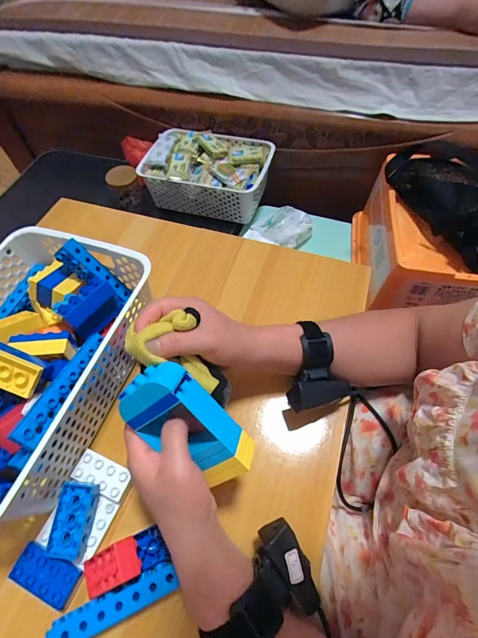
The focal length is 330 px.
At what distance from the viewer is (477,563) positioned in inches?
9.11

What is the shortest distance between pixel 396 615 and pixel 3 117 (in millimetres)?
1474

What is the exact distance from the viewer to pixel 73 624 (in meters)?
0.288

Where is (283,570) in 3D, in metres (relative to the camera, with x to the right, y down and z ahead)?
(0.038, 0.218, 0.282)

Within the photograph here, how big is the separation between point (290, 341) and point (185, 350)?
11.8 centimetres

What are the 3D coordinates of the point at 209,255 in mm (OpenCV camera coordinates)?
(-51, -107, 552)

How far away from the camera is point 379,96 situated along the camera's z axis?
0.772 metres

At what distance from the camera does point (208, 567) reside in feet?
0.856

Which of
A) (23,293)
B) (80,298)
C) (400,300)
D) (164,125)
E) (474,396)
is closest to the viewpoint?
(474,396)

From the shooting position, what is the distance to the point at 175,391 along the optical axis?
26.4 centimetres

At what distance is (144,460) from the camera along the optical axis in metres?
0.283

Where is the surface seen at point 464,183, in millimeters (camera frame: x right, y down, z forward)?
(421, -252, 606)

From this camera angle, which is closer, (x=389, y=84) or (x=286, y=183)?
(x=389, y=84)

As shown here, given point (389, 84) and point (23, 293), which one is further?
point (389, 84)

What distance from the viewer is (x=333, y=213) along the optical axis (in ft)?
3.475

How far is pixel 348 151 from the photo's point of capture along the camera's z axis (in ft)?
2.776

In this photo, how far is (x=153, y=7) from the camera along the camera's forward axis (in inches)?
35.01

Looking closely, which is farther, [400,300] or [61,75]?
[61,75]

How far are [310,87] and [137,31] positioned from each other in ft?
1.559

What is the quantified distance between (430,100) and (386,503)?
2.824 feet

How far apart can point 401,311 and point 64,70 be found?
1.117 metres

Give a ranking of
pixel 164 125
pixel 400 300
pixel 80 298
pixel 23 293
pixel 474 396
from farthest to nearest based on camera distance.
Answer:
pixel 164 125, pixel 400 300, pixel 23 293, pixel 80 298, pixel 474 396

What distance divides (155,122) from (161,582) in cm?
101.5
